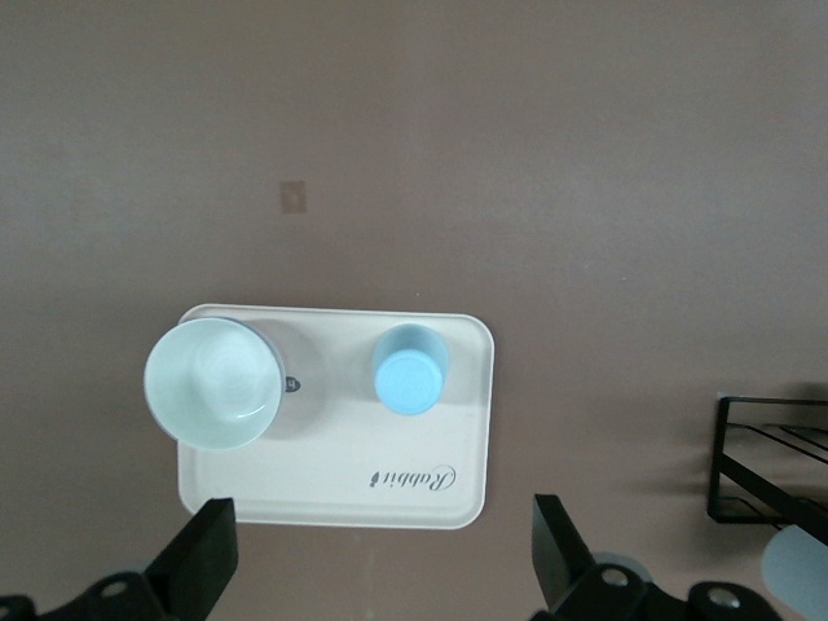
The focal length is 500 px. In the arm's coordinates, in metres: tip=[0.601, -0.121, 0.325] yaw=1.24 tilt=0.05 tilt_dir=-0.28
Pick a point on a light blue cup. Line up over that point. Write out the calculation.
Light blue cup: at (409, 355)
Going straight down, the gripper lands at: (404, 350)
Error right in the image ≈ 0.004 m
Error up in the image ≈ -0.003 m
Image right, in the arm's axes = (cos(yaw), sin(yaw)) = (cos(1.24), sin(1.24)) = (0.325, 0.946)
Image up, in the arm's axes = (-sin(yaw), cos(yaw)) = (-0.946, 0.325)
Move = error right * image right + error up * image up = 0.004 * (0.325, 0.946) + (-0.003) * (-0.946, 0.325) = (0.004, 0.003) m
Target = tip + move = (0.601, -0.121) + (0.004, 0.003) = (0.605, -0.118) m
Length of the move = sqrt(0.004^2 + 0.003^2) = 0.005 m
Lined up before moving (within 0.02 m)? 0.005 < 0.02, so yes
